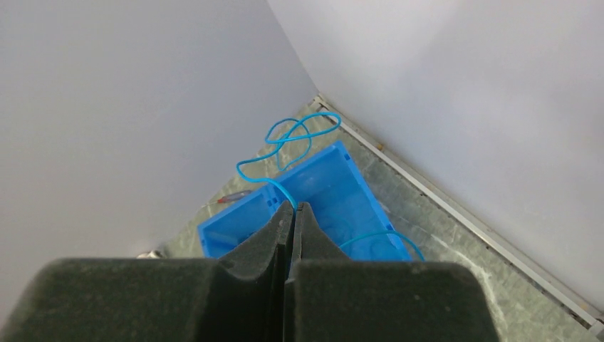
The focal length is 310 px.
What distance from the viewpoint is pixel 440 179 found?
0.526 m

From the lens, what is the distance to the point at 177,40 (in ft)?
1.535

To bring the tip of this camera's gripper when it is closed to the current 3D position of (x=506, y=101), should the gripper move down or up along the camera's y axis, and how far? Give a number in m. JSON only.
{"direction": "up", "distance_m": 0.075}

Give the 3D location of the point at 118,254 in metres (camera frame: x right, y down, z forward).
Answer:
(-0.406, 0.183, 0.659)

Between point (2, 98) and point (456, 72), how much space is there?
53.0 centimetres

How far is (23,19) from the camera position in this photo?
35.7cm

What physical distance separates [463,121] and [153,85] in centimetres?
44.8

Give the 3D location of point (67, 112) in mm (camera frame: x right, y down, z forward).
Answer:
(-344, -82, 437)

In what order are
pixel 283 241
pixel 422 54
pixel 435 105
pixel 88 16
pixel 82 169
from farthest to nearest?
pixel 82 169, pixel 88 16, pixel 435 105, pixel 422 54, pixel 283 241

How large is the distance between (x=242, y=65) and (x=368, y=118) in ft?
0.826

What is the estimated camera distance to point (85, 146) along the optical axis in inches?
18.95

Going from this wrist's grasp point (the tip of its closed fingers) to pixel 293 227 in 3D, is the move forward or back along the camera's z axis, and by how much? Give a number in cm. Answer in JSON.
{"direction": "back", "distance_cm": 4.4}

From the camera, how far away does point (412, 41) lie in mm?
287

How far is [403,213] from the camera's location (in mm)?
552

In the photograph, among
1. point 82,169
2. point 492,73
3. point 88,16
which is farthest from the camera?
point 82,169

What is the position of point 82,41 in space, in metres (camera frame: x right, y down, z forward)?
(-0.295, -0.167, 0.399)

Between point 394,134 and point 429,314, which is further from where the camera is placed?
point 394,134

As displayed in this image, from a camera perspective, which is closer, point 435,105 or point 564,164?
point 564,164

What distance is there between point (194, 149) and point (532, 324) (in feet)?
2.058

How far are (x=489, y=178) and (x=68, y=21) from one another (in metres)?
0.559

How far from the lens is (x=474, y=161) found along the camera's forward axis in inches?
14.95

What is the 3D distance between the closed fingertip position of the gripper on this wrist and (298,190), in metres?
0.435

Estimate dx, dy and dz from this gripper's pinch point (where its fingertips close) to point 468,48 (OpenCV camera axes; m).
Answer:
(0.130, -0.113, 0.088)

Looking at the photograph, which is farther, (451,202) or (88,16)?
(451,202)

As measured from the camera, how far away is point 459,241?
50.3 cm

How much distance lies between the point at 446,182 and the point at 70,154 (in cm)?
60.4

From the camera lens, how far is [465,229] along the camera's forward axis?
51.0 centimetres
